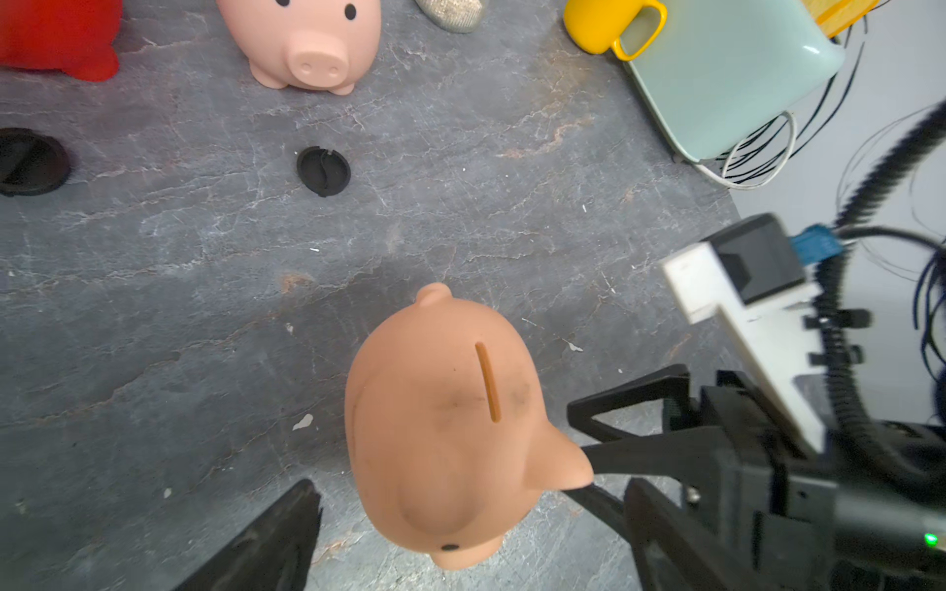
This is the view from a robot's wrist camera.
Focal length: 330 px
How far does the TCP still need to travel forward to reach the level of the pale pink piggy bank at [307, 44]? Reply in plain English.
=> Along the tool axis, the pale pink piggy bank at [307, 44] sits beyond the tool tip by 17.9 cm.
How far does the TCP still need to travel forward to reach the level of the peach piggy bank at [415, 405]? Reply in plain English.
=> Along the tool axis, the peach piggy bank at [415, 405] sits beyond the tool tip by 3.0 cm.
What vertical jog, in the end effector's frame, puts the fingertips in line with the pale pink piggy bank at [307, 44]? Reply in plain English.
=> The up/down move of the end effector in its own frame that lines it up with the pale pink piggy bank at [307, 44] is 12.6 cm up.
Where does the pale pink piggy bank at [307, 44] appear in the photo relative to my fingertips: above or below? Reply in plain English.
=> In the photo, the pale pink piggy bank at [307, 44] is above the fingertips.
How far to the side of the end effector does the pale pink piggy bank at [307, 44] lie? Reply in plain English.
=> The off-center distance of the pale pink piggy bank at [307, 44] from the gripper centerline is 9.7 cm to the left.
